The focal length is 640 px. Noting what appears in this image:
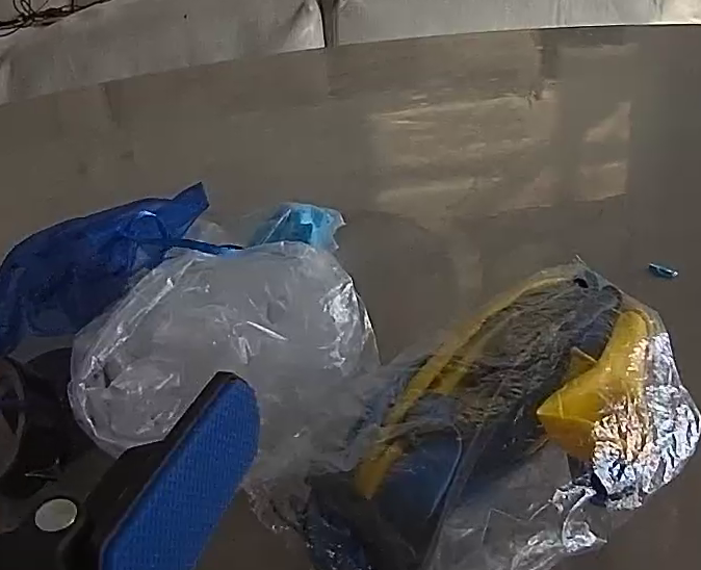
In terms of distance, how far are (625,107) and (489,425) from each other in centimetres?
37.0

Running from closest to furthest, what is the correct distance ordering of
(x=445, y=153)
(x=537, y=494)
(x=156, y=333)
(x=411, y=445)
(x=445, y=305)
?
(x=537, y=494)
(x=411, y=445)
(x=156, y=333)
(x=445, y=305)
(x=445, y=153)

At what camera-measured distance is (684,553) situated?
5.98 inches

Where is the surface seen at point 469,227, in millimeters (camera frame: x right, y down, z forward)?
(60, -29, 321)

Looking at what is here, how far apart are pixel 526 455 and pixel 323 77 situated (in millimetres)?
496

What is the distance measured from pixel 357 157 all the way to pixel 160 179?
0.453ft

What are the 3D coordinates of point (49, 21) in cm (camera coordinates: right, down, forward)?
(-83.9, -63.9, 145.9)

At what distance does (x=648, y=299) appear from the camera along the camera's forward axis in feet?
0.815

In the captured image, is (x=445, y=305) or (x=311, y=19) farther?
(x=311, y=19)

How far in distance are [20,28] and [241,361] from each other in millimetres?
1588

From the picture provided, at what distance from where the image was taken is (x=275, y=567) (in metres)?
0.176

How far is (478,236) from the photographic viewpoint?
0.311m

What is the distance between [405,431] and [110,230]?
0.429ft

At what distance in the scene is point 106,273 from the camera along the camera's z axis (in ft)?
0.713

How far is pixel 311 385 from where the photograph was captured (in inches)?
7.33

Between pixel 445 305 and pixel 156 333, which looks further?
pixel 445 305

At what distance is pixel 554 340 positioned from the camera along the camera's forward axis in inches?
7.18

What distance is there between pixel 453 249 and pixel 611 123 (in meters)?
0.198

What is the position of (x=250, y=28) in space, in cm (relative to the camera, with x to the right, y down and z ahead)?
(-22.0, -49.6, 120.0)

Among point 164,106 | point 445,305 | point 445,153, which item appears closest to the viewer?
point 445,305

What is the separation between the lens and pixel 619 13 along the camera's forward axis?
1189 millimetres

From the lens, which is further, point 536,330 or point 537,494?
point 536,330

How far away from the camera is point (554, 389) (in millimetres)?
164
